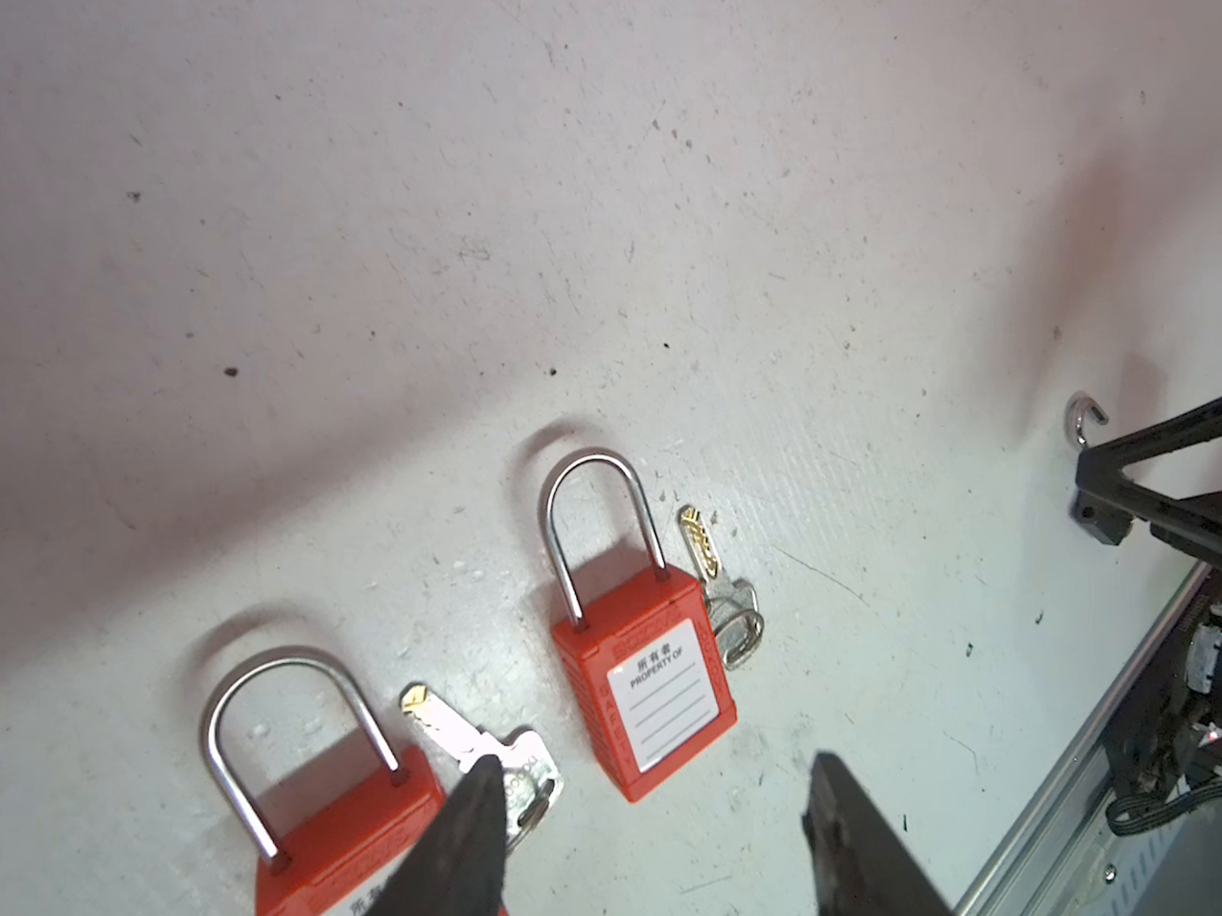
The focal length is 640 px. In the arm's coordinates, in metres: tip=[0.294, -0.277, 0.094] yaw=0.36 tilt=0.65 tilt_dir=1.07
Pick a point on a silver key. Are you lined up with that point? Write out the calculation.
Silver key: at (531, 773)
Where the gripper would land if it went straight down: (485, 624)
Gap right in the picture ≈ 0.012 m
Gap up in the picture ≈ -0.040 m
Picture right, in the arm's axes = (cos(yaw), sin(yaw)) = (cos(0.36), sin(0.36)) = (0.936, 0.352)
Picture up, in the arm's axes = (-sin(yaw), cos(yaw)) = (-0.352, 0.936)
Move = gap right × picture right + gap up × picture up = 0.012 × (0.936, 0.352) + (-0.040) × (-0.352, 0.936) = (0.025, -0.033) m
Goal = tip + move = (0.294, -0.277) + (0.025, -0.033) = (0.319, -0.310) m
Length of the move = √(0.025² + (-0.033)²) = 0.041 m
Lined up (within 0.02 m)? 0.041 ≥ 0.02, so no
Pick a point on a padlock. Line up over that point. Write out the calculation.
Padlock: at (640, 653)
Where the gripper would land if it went straight down: (485, 624)
Gap right in the picture ≈ 0.035 m
Gap up in the picture ≈ -0.007 m
Picture right, in the arm's axes = (cos(yaw), sin(yaw)) = (cos(0.36), sin(0.36)) = (0.936, 0.352)
Picture up, in the arm's axes = (-sin(yaw), cos(yaw)) = (-0.352, 0.936)
Move = gap right × picture right + gap up × picture up = 0.035 × (0.936, 0.352) + (-0.007) × (-0.352, 0.936) = (0.035, 0.006) m
Goal = tip + move = (0.294, -0.277) + (0.035, 0.006) = (0.329, -0.271) m
Length of the move = √(0.035² + 0.006²) = 0.036 m
Already lined up (within 0.02 m)? 0.036 ≥ 0.02, so no
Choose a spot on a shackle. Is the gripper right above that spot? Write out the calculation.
Shackle: at (314, 658)
Where the gripper would land if it went straight down: (485, 624)
Gap right in the picture ≈ -0.039 m
Gap up in the picture ≈ 0.004 m
Picture right, in the arm's axes = (cos(yaw), sin(yaw)) = (cos(0.36), sin(0.36)) = (0.936, 0.352)
Picture up, in the arm's axes = (-sin(yaw), cos(yaw)) = (-0.352, 0.936)
Move = gap right × picture right + gap up × picture up = -0.039 × (0.936, 0.352) + 0.004 × (-0.352, 0.936) = (-0.038, -0.010) m
Goal = tip + move = (0.294, -0.277) + (-0.038, -0.010) = (0.256, -0.287) m
Length of the move = √((-0.038)² + (-0.010)²) = 0.039 m
Lined up (within 0.02 m)? 0.039 ≥ 0.02, so no
